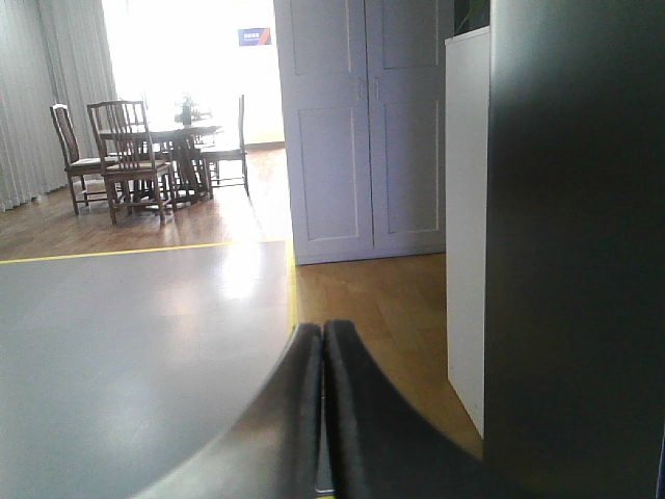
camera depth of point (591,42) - 656 millimetres
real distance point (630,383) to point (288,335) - 1529 millimetres
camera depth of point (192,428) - 1601 millimetres
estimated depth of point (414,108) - 2597 millimetres
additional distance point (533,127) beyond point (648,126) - 243 millimetres
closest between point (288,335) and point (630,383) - point (630,383)
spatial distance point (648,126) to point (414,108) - 2073 millimetres
